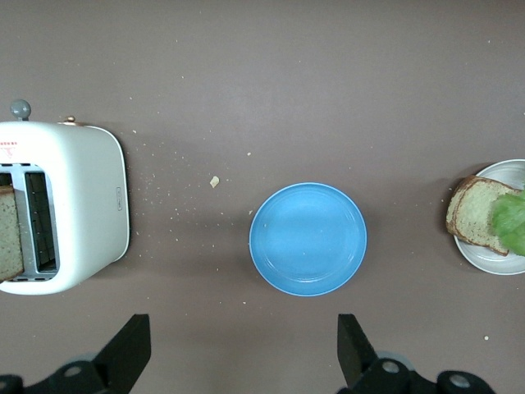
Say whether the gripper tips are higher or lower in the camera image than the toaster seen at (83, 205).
Lower
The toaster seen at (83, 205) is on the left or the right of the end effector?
Left
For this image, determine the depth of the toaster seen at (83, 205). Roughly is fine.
Approx. 41cm
